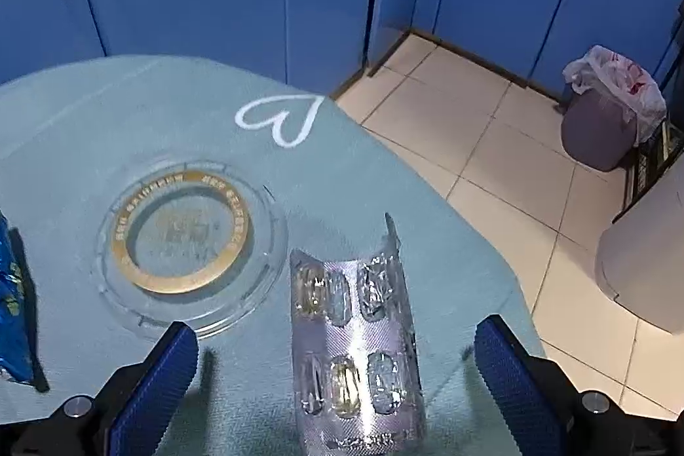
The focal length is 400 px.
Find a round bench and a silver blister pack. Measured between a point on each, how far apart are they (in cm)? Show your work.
Round bench: at (179, 83), depth ≈ 21.9 cm
Silver blister pack: at (356, 344), depth ≈ 13.2 cm
Gap in the image plane ≈ 15.8 cm
Depth gap = 21.9 - 13.2 = 8.7 cm
Total distance = √(gap in the image plane² + depth gap²) = √(15.8² + 8.7²) = 18.0 cm
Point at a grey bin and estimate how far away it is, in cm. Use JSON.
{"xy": [597, 130], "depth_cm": 95.5}
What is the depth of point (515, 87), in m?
1.242
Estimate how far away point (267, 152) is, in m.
0.186
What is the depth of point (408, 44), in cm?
133.9
